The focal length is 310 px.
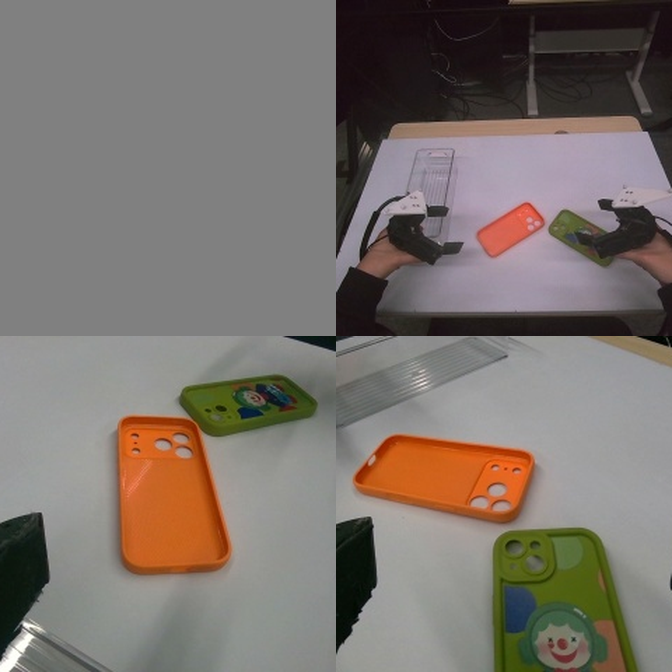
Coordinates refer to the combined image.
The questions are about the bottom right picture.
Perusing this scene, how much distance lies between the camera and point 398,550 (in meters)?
0.23

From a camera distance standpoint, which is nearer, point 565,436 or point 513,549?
point 513,549

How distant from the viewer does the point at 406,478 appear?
0.899ft

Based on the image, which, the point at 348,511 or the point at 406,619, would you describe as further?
the point at 348,511

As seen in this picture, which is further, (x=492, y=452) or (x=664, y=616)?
(x=492, y=452)

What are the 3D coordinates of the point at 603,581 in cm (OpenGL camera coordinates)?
(6.3, -4.9, -19.5)

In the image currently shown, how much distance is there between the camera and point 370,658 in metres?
0.18

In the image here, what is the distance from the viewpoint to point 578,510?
245 millimetres

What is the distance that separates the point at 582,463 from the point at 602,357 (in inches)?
8.33

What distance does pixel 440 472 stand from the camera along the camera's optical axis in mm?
276

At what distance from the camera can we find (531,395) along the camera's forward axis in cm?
35.5

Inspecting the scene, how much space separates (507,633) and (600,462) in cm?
17.4

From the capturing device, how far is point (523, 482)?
262 millimetres

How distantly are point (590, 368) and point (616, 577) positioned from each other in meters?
0.29

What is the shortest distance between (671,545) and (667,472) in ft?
0.25

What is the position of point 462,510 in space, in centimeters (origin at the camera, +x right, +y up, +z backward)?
(-3.3, -0.5, -23.8)

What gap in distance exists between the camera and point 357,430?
0.33 m
